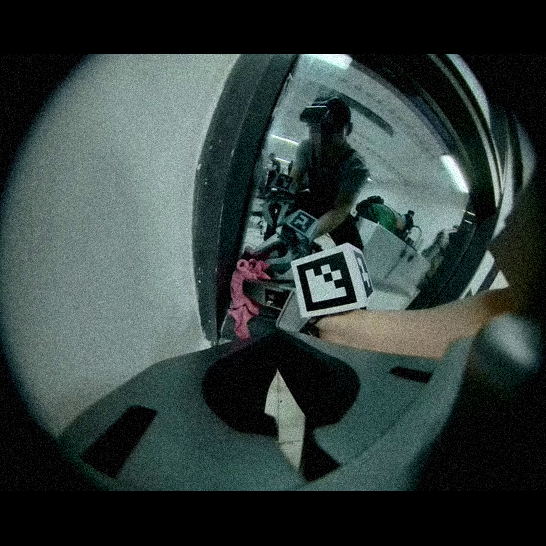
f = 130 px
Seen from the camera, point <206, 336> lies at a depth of 25 cm.
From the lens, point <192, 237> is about 13 cm away.
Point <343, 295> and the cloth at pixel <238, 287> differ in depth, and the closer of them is point <343, 295>.
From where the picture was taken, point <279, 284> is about 18 cm away.
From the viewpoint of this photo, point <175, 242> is 11 cm away.
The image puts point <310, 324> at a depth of 16 cm.
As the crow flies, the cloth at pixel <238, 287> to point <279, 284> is 9 cm.
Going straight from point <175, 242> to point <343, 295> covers 18 cm.
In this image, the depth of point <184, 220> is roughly 11 cm.
